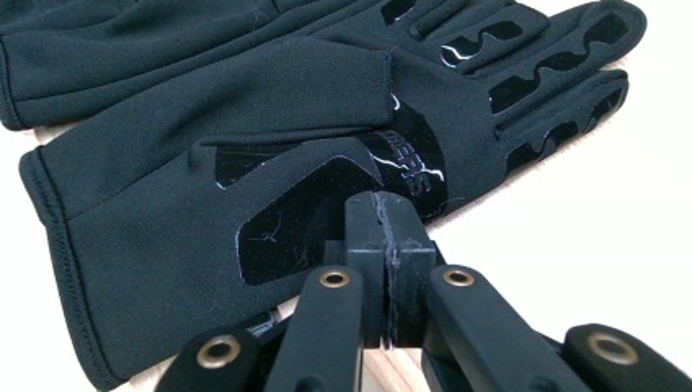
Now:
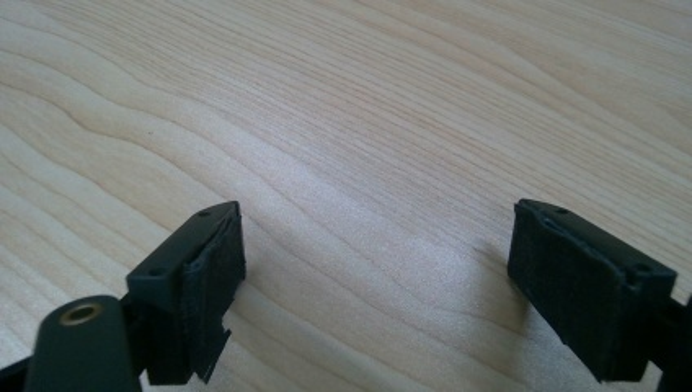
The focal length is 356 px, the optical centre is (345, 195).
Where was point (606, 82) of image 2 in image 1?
out of view
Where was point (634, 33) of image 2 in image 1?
out of view
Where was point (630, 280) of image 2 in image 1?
on the gripper
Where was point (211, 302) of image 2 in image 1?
on the gripper
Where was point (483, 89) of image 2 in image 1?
out of view
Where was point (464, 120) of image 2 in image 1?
out of view
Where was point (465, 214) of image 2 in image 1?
out of view
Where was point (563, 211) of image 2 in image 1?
on the gripper
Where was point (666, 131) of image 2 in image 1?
out of view
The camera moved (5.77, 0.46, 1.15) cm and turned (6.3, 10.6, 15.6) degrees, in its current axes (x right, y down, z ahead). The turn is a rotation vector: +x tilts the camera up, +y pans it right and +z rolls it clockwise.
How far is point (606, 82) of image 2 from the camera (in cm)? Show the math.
Match in image 1: out of view, so can't triangulate
Depth by eye ≈ 14.2 cm
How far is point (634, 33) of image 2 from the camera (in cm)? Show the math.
Match in image 1: out of view, so can't triangulate
Depth by eye ≈ 15.6 cm
